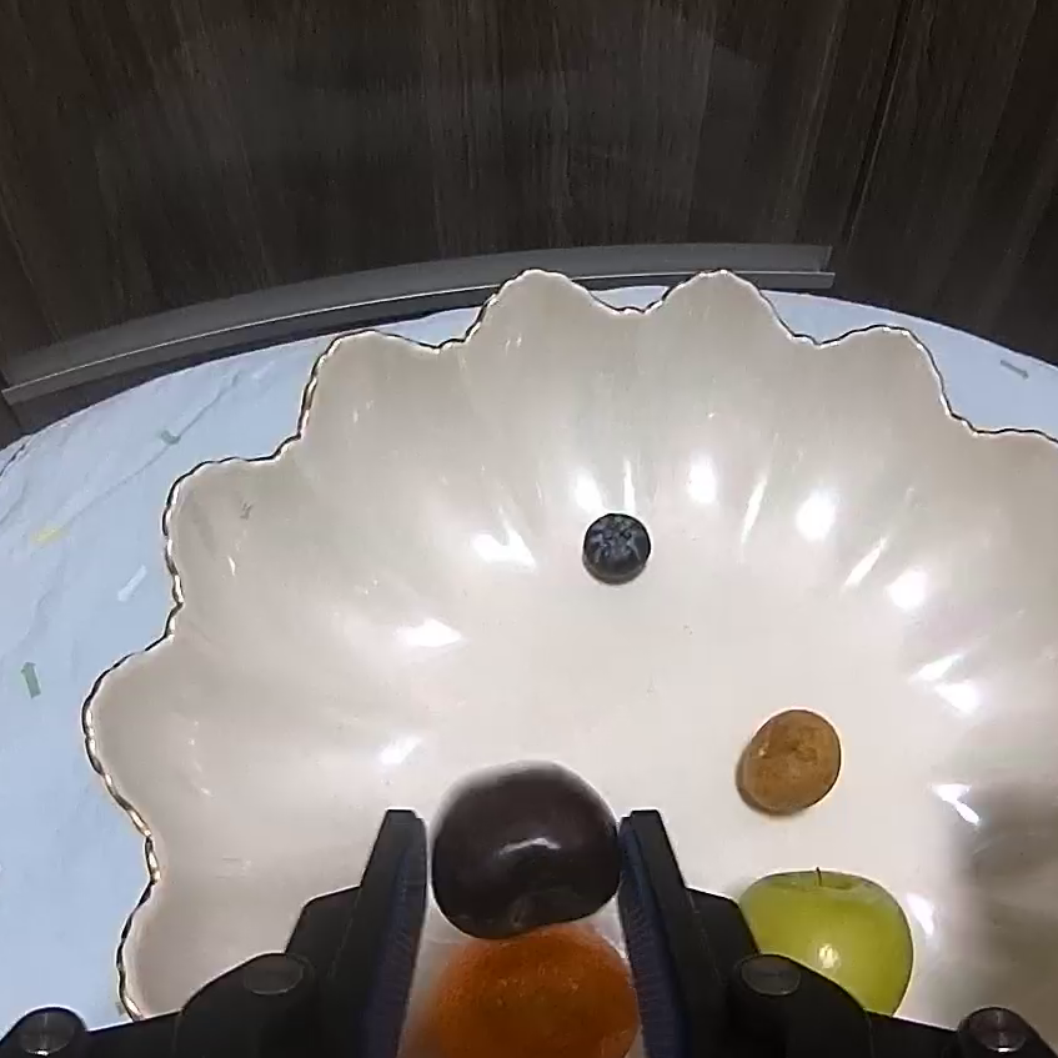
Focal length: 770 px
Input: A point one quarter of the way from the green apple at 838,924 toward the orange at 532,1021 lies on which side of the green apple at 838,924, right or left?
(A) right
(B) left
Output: B
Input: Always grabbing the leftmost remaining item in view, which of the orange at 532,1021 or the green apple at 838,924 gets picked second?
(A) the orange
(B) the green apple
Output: B
